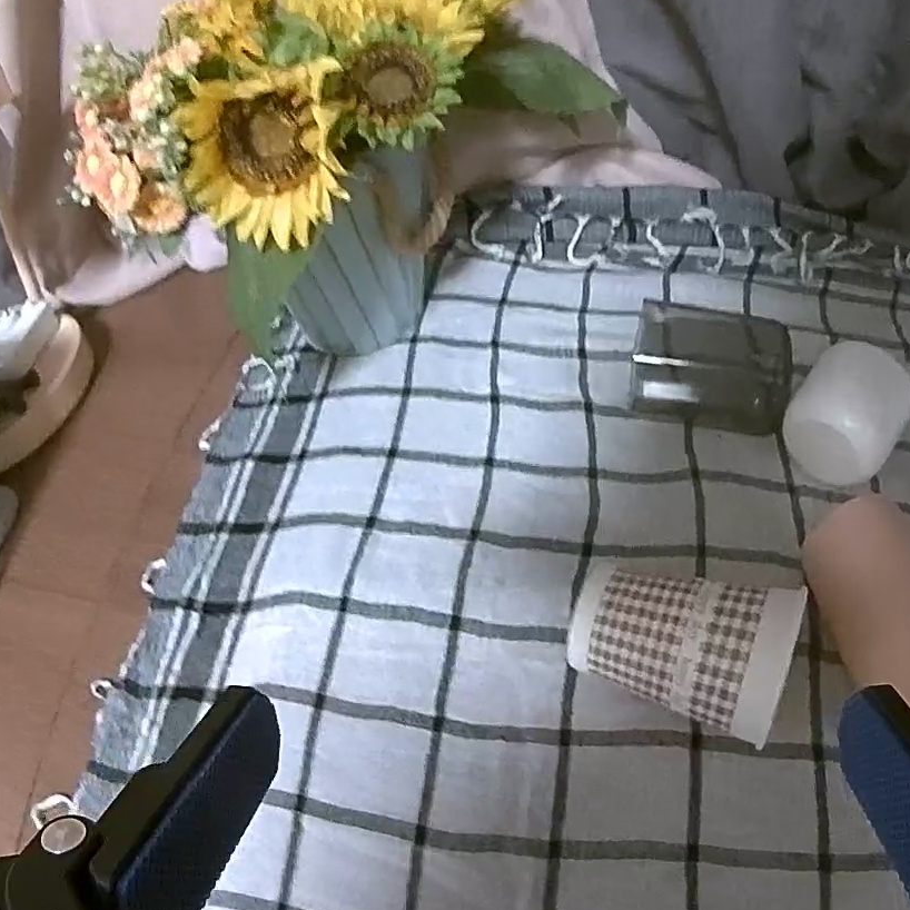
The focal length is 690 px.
If this photo were flipped top-to-bottom, on which side would the white cup at 847,417 appear, left or right?
Answer: Right
Packing a shelf left to right in the order shown in the photo, does the white cup at 847,417 go in before or after the houndstooth paper cup at 705,648?
Answer: After
Tapping the houndstooth paper cup at 705,648 on its right edge sends it which way, toward the centre or away from the centre of the image?
Answer: Toward the centre
